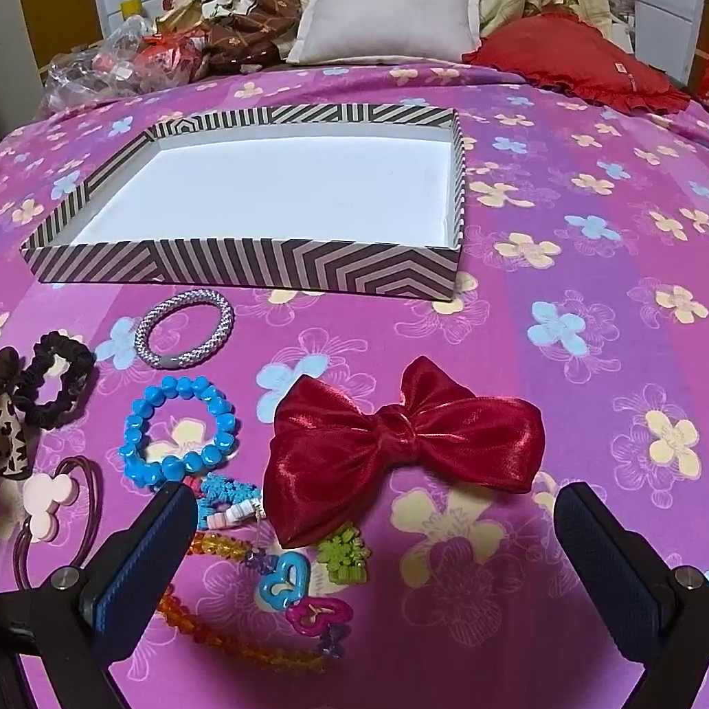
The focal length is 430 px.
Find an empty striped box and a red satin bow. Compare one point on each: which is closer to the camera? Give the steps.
Empty striped box: at (255, 270), depth ≈ 23.3 cm
Red satin bow: at (406, 435), depth ≈ 15.9 cm
Depths: 15.9 < 23.3
Answer: red satin bow
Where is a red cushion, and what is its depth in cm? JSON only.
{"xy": [579, 63], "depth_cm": 50.6}
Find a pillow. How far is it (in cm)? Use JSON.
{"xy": [393, 9], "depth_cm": 66.9}
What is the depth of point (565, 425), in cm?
18.4
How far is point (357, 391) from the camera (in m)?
0.201
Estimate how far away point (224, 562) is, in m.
0.152
